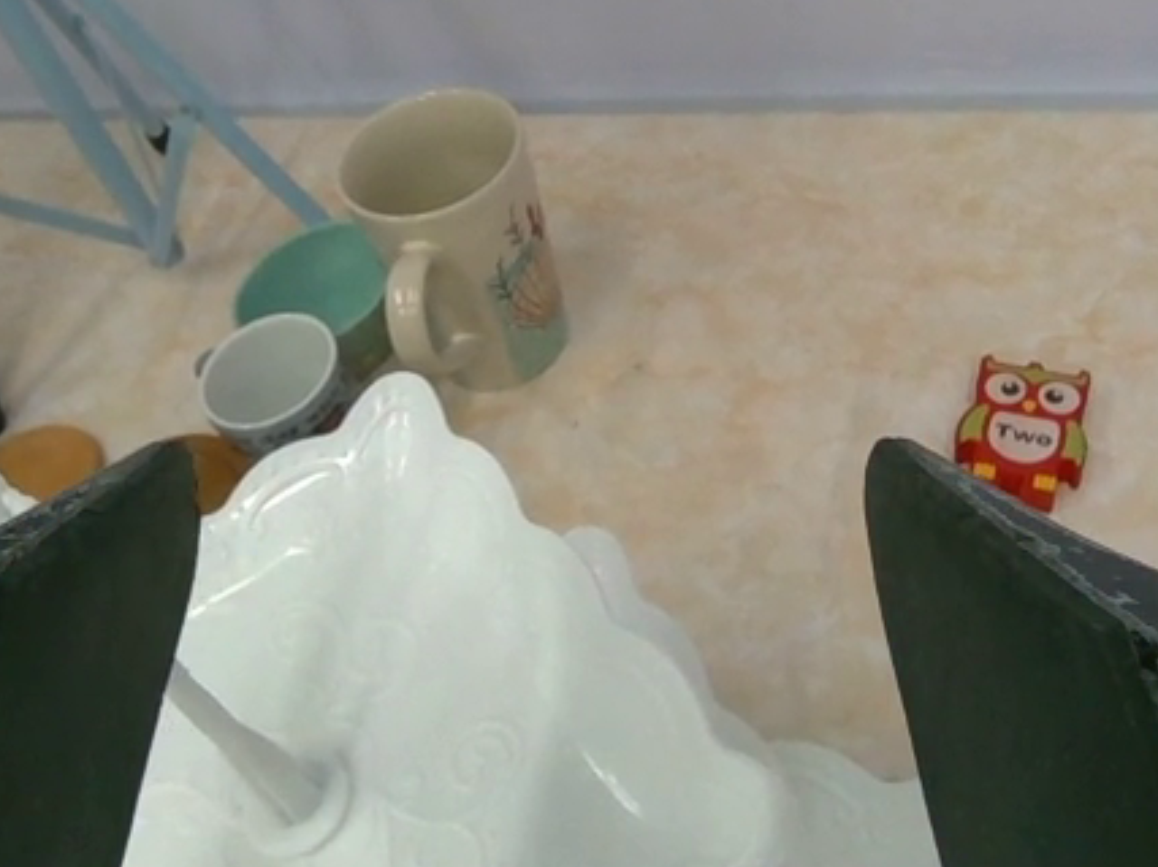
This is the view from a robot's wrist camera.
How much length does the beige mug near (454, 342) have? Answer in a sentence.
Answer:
I'd say 15 cm.
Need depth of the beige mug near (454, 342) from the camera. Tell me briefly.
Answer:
Somewhere near 58 cm.
